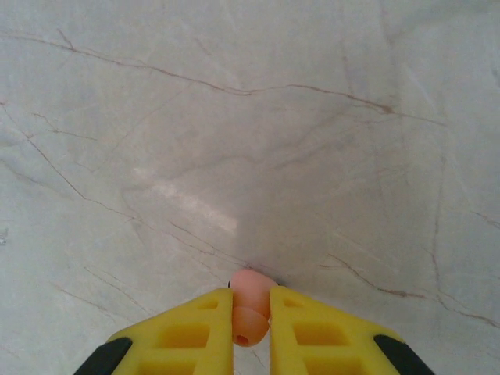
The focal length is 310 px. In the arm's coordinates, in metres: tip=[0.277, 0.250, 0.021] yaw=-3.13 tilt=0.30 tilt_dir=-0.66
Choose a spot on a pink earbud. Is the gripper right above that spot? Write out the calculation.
Pink earbud: pixel (251, 287)
Spot straight below the gripper: (251, 304)
Gap right in the image ≈ -0.001 m
Gap up in the image ≈ 0.004 m
Image right, in the arm's axes = (cos(yaw), sin(yaw)) = (cos(-3.13), sin(-3.13)) = (-1.000, -0.012)
Image up, in the arm's axes = (-sin(yaw), cos(yaw)) = (0.012, -1.000)
Move = gap right * image right + gap up * image up = -0.001 * (-1.000, -0.012) + 0.004 * (0.012, -1.000) = (0.001, -0.004) m
Goal = tip + move = (0.277, 0.250) + (0.001, -0.004) = (0.278, 0.246) m
Length of the move = sqrt(0.001^2 + (-0.004)^2) = 0.004 m
Lined up (within 0.02 m)? 0.004 < 0.02, so yes
